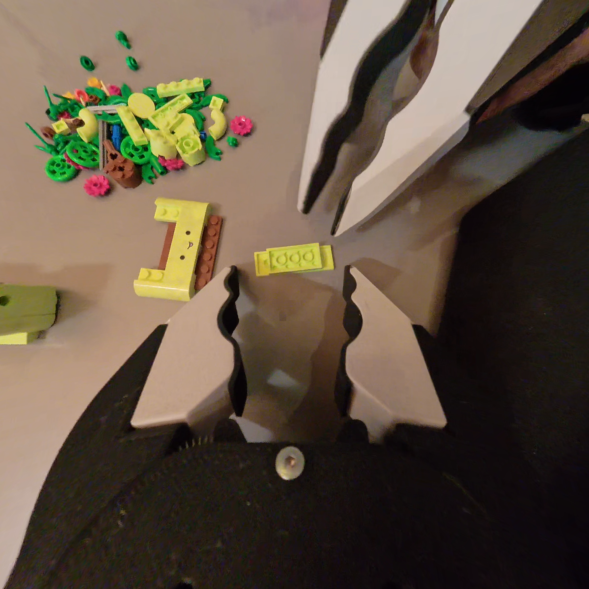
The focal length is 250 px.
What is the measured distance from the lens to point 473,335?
0.117 metres

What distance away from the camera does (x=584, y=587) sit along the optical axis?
0.068 meters

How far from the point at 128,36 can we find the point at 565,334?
324 mm

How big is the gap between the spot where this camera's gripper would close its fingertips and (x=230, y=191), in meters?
0.070

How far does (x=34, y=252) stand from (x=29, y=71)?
0.468 ft

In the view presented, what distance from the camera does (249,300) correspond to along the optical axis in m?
0.150

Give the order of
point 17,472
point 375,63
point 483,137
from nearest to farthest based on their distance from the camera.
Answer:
point 375,63
point 17,472
point 483,137

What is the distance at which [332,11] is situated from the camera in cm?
10.4

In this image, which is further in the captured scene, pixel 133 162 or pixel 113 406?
pixel 133 162

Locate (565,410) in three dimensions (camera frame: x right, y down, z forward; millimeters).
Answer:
(92, 39, 84)

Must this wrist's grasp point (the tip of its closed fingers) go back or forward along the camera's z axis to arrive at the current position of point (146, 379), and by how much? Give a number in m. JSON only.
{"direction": "back", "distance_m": 0.081}

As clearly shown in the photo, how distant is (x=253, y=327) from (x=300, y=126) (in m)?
0.145

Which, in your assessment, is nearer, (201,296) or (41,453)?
(201,296)

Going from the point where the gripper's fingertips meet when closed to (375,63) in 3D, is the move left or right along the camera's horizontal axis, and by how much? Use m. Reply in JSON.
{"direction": "right", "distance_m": 0.034}

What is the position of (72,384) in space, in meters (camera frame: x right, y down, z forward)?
(-0.123, 0.050, 0.137)

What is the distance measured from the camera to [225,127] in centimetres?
16.9

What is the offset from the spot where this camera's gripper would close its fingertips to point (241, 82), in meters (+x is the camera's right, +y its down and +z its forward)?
(-0.039, -0.143, 0.030)

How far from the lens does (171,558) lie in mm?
39

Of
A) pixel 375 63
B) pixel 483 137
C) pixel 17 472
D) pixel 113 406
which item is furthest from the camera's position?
pixel 483 137

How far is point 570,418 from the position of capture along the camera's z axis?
8.3 centimetres

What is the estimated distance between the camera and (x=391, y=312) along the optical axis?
98mm

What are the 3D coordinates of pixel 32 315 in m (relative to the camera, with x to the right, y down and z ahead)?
(-0.138, 0.011, 0.130)

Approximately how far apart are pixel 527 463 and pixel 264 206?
0.567 feet

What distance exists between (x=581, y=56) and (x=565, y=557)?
0.184 metres

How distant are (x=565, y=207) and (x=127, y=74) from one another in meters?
0.280

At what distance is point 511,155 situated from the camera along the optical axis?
0.577 feet
